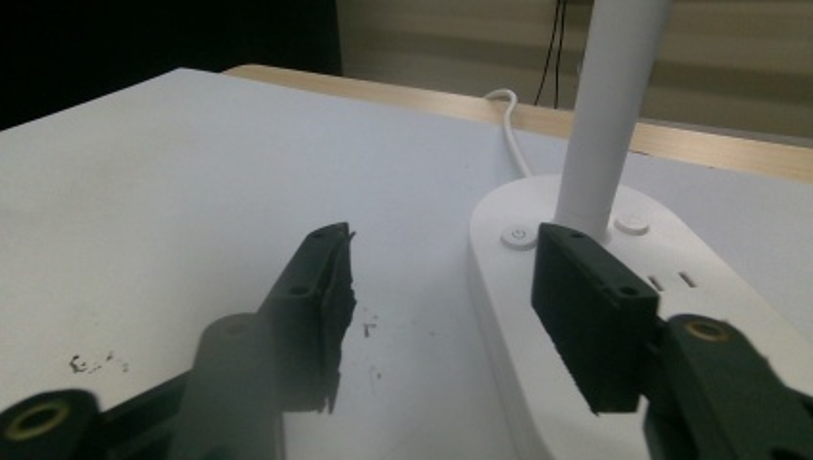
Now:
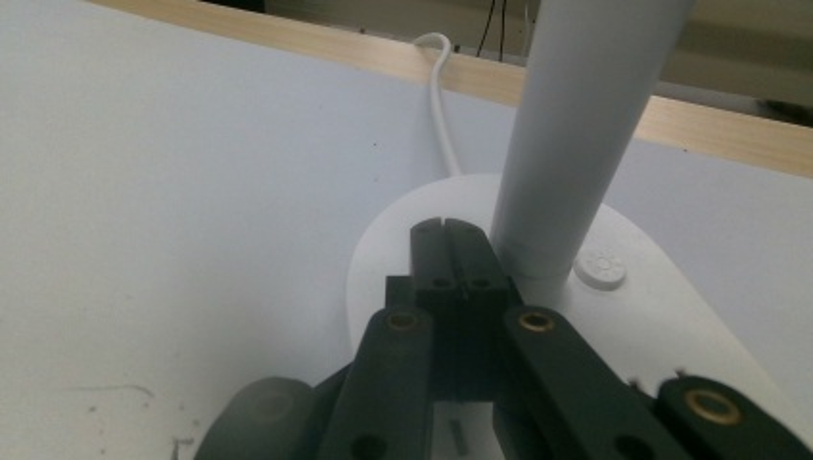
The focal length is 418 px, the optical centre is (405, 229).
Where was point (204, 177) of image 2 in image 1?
[350, 187]
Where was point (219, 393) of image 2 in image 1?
[386, 303]
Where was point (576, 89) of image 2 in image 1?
[601, 105]
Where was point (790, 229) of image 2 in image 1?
[795, 218]
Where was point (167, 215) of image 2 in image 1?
[332, 210]
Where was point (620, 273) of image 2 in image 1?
[644, 224]
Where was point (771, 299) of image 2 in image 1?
[773, 262]
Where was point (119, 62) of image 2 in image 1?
[275, 117]
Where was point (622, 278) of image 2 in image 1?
[646, 228]
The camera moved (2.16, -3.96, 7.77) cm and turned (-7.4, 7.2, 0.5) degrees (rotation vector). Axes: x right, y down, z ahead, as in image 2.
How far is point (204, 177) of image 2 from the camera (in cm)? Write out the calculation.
Same point in image 1: (350, 187)
Lens distortion: small
With the camera's turn undone = (350, 187) rotated by (7.4, -7.2, -0.5) degrees = (293, 130)
Disparity in x = 293 − 204 = 89 px
Pixels from centre = 293 − 405 = -112 px
Depth = (focal length × move right − pixels from centre × move ahead) / disparity = (418 × 2.16 − (-112) × 7.77) / 89 = (902.88 − (-870.24)) / 89 = 1773.12 / 89 = 19.9 cm
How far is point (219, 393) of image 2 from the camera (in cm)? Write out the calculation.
Same point in image 1: (386, 303)
Lens distortion: small
With the camera's turn undone = (386, 303) rotated by (7.4, -7.2, -0.5) degrees = (334, 249)
Disparity in y = 249 − 393 = -144 px
Pixels from centre = 249 − 229 = 20 px
Depth = (focal length × move down − pixels from centre × move ahead) / disparity = (418 × (-3.96) − 20 × 7.77) / (-144) = (-1655.28 − 155.4) / (-144) = -1810.68 / (-144) = 12.6 cm
